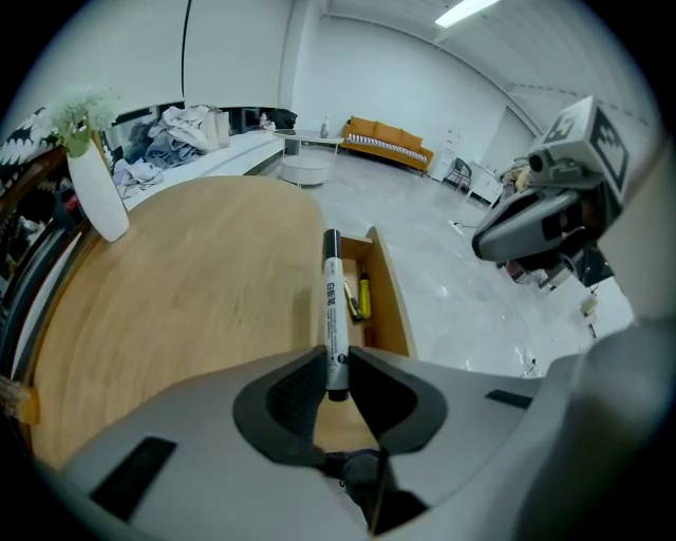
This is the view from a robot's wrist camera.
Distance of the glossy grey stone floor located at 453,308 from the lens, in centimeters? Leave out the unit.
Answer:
79.0
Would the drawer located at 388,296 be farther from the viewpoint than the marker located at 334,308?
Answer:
yes
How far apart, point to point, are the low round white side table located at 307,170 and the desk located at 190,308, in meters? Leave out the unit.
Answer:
1.352
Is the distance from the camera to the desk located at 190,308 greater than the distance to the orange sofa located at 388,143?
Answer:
no
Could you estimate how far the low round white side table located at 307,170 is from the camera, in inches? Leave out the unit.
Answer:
46.3
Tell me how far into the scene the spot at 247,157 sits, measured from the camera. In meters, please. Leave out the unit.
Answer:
1.118
